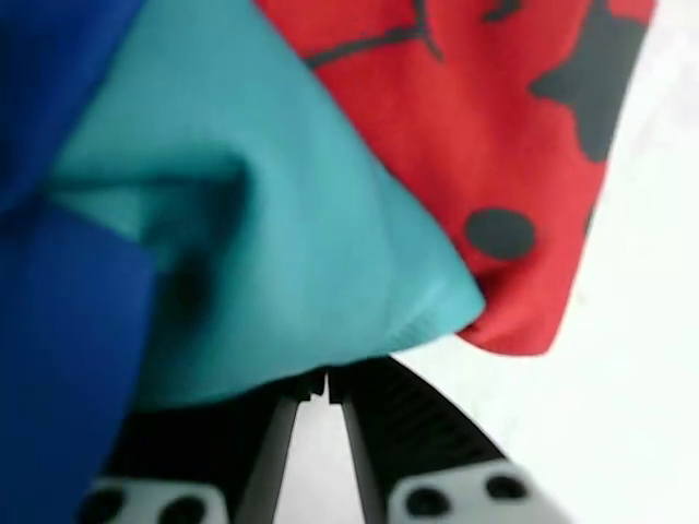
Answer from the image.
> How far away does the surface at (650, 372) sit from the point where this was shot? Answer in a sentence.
From where the picture was taken, the surface at (650, 372) is about 9 cm away.
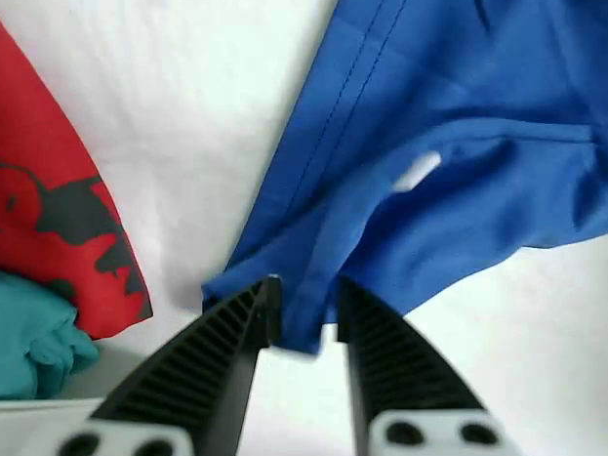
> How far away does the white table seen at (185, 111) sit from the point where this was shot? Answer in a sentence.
From where the picture was taken, the white table seen at (185, 111) is about 15 cm away.
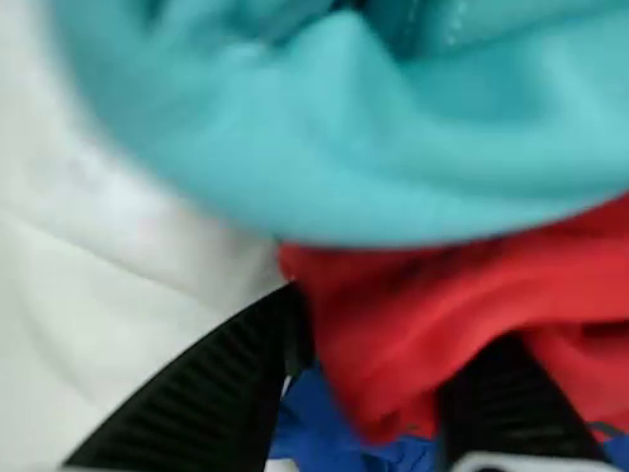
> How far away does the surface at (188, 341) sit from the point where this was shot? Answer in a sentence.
From where the picture was taken, the surface at (188, 341) is about 19 cm away.
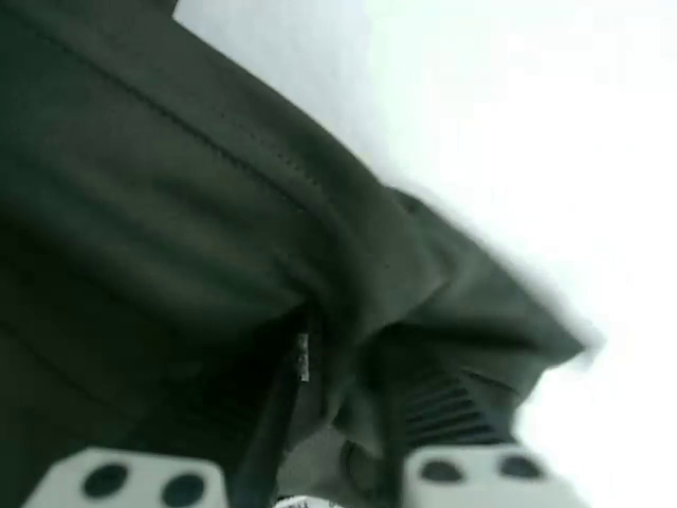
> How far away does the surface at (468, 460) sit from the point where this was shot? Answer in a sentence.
From where the picture was taken, the surface at (468, 460) is about 8 cm away.
